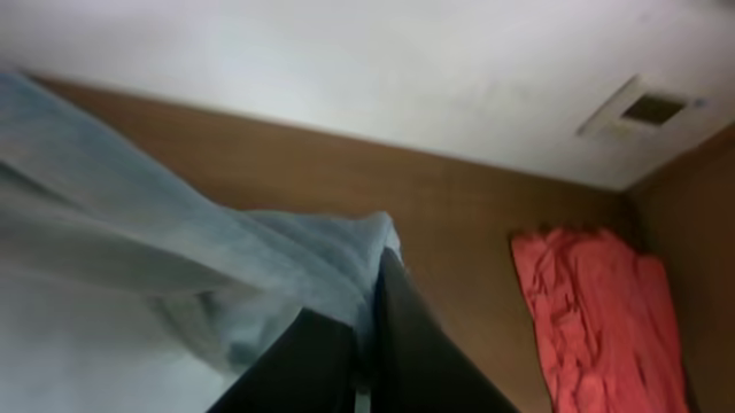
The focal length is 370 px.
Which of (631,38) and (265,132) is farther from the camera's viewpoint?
(265,132)

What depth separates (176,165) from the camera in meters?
0.601

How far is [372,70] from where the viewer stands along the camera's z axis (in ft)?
1.911

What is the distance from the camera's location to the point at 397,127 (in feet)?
2.258

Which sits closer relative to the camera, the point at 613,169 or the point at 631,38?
the point at 631,38

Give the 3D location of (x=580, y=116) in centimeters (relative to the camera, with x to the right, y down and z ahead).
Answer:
(37.1, -15.3, 63.4)

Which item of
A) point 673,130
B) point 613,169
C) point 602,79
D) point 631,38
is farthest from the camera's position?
point 613,169

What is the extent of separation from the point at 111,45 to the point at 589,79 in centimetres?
73.9

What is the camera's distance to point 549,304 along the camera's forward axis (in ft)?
1.996

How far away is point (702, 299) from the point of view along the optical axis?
0.619 meters

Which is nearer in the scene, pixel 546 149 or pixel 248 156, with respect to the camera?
pixel 248 156

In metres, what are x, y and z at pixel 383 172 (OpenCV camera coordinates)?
(0.035, -0.060, 0.687)

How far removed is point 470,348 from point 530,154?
394 mm

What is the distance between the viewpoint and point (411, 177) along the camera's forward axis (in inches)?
27.42

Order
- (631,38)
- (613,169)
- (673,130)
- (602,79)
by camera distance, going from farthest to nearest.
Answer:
1. (613,169)
2. (673,130)
3. (602,79)
4. (631,38)

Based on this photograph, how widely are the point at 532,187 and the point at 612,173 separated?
0.580 ft

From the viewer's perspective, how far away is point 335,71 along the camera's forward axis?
1.932 feet

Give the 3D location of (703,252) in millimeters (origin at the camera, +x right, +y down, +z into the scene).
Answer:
(577, 81, 628)

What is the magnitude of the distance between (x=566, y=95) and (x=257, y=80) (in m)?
0.505

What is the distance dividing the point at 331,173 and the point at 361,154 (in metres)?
0.075

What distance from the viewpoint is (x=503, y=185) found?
0.737 meters

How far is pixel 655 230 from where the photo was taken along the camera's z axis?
2.359ft

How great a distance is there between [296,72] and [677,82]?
1.921ft
